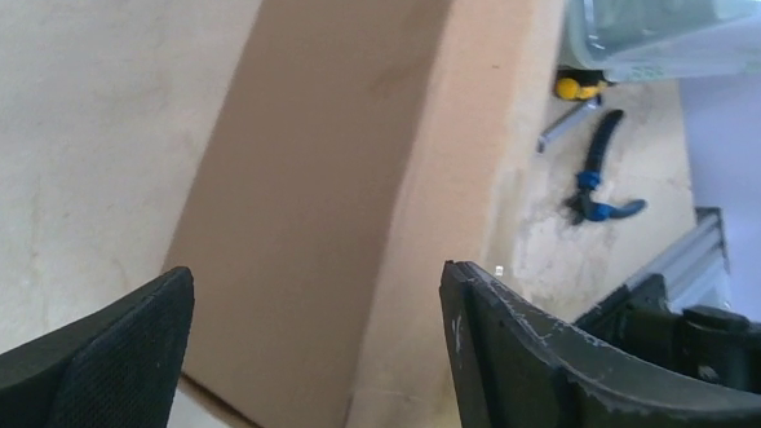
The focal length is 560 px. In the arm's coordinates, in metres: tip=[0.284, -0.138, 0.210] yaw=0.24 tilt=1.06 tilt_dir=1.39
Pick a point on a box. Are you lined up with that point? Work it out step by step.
Box: at (381, 119)
Going straight down, the gripper lands at: (127, 245)
Offset right in the picture ≈ 0.050 m
Offset up in the picture ≈ 0.052 m
Picture right, in the arm's axes = (cos(yaw), sin(yaw)) = (cos(0.24), sin(0.24)) = (0.971, 0.238)
Picture up, in the arm's axes = (-sin(yaw), cos(yaw)) = (-0.238, 0.971)
Move = offset right × picture right + offset up × picture up = 0.050 × (0.971, 0.238) + 0.052 × (-0.238, 0.971) = (0.036, 0.062) m
New position = tip + move = (0.284, -0.138) + (0.036, 0.062) = (0.320, -0.076) m
Distance to move = √(0.036² + 0.062²) = 0.072 m
Lined up (within 0.02 m)? 0.072 ≥ 0.02, so no
